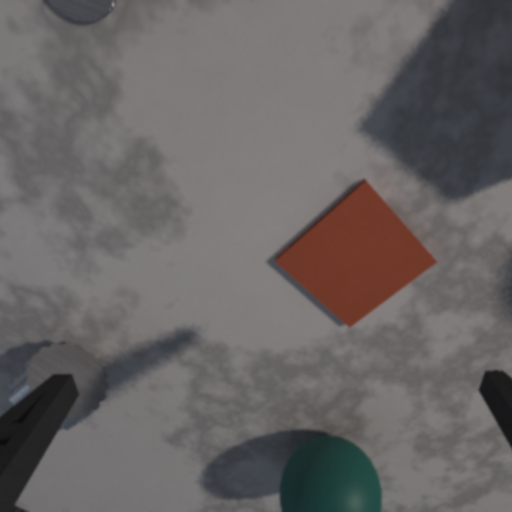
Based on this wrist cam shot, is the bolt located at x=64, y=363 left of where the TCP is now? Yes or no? Yes
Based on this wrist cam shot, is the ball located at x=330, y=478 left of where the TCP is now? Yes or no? No
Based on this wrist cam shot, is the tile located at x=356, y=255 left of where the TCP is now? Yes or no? No
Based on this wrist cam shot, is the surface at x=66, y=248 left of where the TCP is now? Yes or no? Yes
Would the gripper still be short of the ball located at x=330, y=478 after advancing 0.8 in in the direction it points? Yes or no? Yes
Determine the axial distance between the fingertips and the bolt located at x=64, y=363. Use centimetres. 6.4 cm
